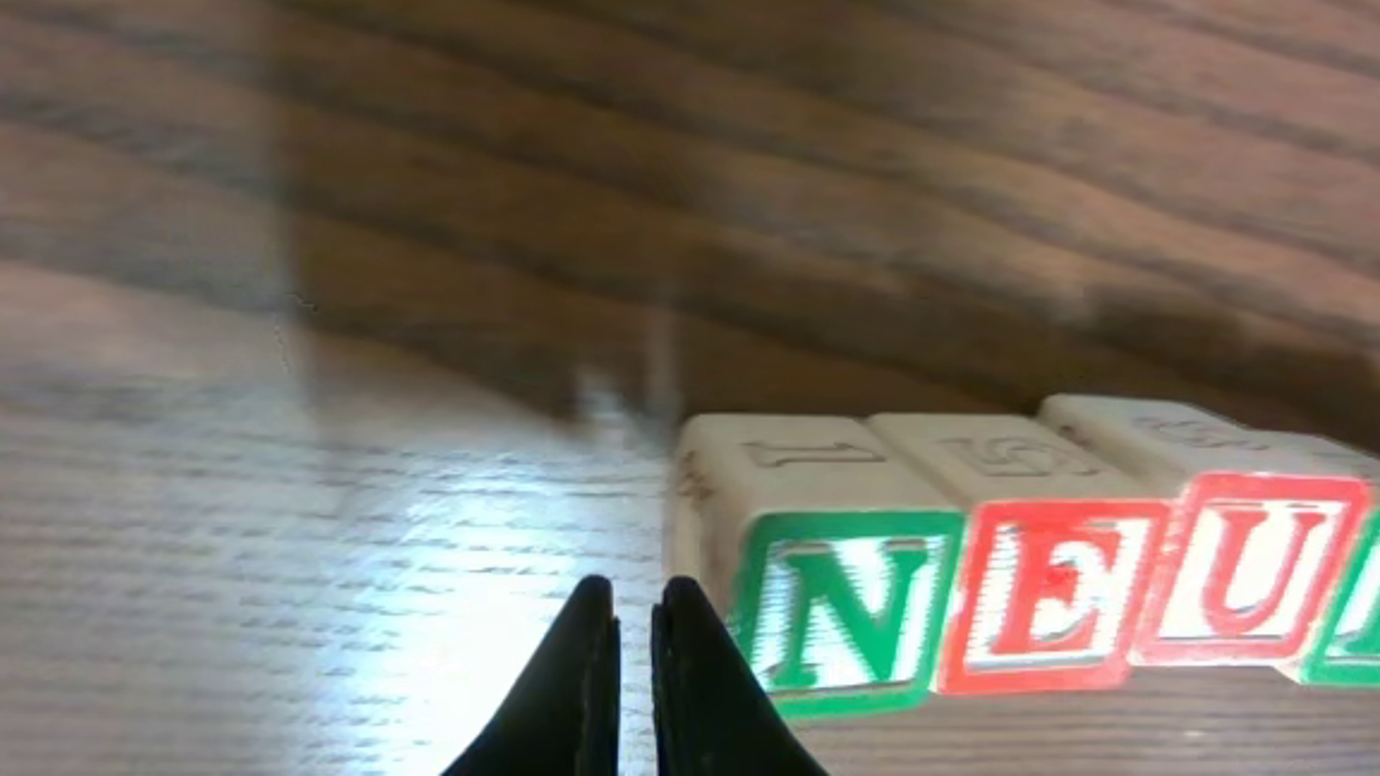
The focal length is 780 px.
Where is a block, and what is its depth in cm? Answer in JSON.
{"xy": [818, 535], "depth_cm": 9.1}
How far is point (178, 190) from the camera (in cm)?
9.6
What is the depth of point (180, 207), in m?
0.097
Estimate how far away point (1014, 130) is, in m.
0.114
